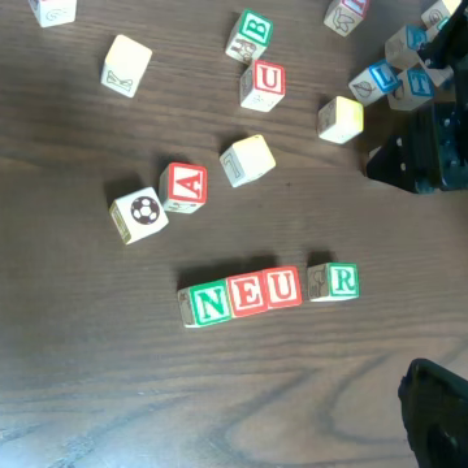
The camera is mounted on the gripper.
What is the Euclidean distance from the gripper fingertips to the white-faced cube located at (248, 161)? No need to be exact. The fingertips are 10 inches from the white-faced cube located at (248, 161).
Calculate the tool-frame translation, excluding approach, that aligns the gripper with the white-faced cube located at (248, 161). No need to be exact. To line the gripper up with the white-faced cube located at (248, 161) in its own frame, it should move 2 inches right and 1 inch down.
